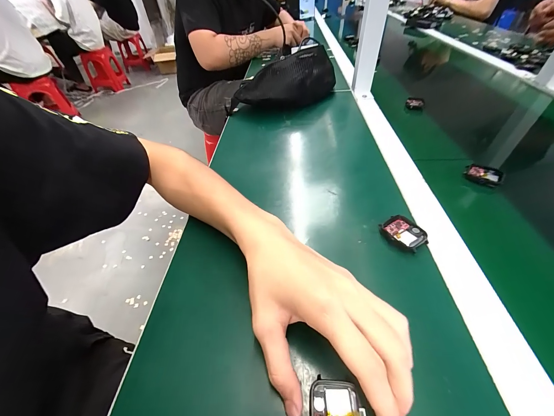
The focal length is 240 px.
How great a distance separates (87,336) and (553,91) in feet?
3.460

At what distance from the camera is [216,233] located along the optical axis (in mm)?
287

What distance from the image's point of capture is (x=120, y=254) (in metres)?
1.187

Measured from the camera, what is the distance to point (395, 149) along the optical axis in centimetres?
61.8

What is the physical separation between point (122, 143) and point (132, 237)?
1.130 meters

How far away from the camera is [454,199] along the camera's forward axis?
2.957 ft

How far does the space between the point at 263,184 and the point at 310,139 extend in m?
0.167

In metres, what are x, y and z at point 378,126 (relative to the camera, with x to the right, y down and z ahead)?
(0.257, -0.205, 0.600)

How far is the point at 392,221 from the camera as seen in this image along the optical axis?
0.953 feet

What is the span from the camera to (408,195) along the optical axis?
2.157ft

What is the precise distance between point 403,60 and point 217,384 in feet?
7.076

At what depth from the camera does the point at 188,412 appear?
198mm

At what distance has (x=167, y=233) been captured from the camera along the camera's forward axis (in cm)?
128.2

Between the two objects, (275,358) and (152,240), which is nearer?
(275,358)

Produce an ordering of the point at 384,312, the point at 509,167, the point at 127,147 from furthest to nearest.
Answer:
the point at 509,167 > the point at 127,147 > the point at 384,312

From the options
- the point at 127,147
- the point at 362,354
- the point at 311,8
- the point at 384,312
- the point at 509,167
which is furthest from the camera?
the point at 311,8

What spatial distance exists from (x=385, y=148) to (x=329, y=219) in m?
0.248

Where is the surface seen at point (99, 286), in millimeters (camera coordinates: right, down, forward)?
(-798, 350, 1062)

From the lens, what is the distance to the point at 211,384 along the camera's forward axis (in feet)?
0.685

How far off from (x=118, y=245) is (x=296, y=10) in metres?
1.582

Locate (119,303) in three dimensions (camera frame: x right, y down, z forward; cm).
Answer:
(-67.9, 41.3, 102.2)

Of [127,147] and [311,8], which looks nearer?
[127,147]

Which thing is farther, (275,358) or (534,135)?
(534,135)
